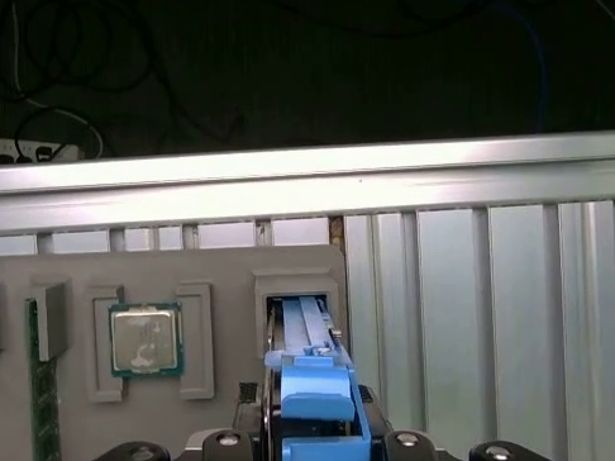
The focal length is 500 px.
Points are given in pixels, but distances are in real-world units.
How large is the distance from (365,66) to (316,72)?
0.11m

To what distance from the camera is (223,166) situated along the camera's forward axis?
269mm

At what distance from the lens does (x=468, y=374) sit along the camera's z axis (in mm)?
286

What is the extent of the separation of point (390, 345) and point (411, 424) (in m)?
0.05

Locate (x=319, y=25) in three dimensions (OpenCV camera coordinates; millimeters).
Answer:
(26, -450, 1087)

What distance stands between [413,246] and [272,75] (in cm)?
88.8

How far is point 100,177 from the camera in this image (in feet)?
0.87

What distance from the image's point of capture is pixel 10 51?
3.437 feet

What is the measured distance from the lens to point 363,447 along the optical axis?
11.0 cm

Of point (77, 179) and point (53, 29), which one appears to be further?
point (53, 29)

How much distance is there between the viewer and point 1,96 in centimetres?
105.1

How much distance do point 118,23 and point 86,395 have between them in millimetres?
1006

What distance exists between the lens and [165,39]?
1064 mm

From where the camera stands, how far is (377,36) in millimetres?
1099

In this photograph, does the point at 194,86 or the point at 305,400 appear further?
the point at 194,86

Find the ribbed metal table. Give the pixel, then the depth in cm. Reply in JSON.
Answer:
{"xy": [509, 283], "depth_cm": 28.5}

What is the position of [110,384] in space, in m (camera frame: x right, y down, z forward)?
(-0.102, 0.079, 0.255)

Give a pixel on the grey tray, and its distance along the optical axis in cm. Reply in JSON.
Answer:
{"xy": [211, 269], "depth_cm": 26.4}

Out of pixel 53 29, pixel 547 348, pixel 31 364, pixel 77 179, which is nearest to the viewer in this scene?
pixel 31 364
